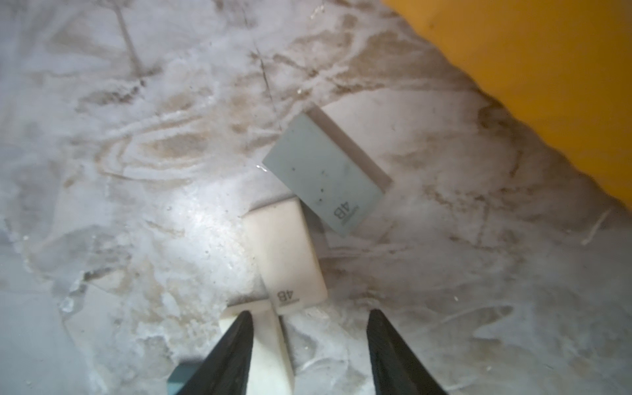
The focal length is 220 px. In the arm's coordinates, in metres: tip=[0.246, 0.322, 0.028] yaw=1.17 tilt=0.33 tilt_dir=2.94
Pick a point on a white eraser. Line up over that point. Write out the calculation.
White eraser: pixel (275, 225)
Spot straight below the gripper: (314, 307)
Gap right in the picture ≈ -0.015 m
Gap up in the picture ≈ 0.040 m
Picture right, in the arm's axes = (cos(yaw), sin(yaw)) = (cos(1.17), sin(1.17)) = (0.390, 0.921)
Picture up, in the arm's axes = (-sin(yaw), cos(yaw)) = (-0.921, 0.390)
Move = gap right × picture right + gap up × picture up = -0.015 × (0.390, 0.921) + 0.040 × (-0.921, 0.390) = (-0.043, 0.002) m
Target = tip + move = (0.246, 0.322) + (-0.043, 0.002) = (0.203, 0.324) m
Length of the move = √((-0.043)² + 0.002²) = 0.043 m
Lined up before the move (within 0.02 m)? 0.043 ≥ 0.02, so no
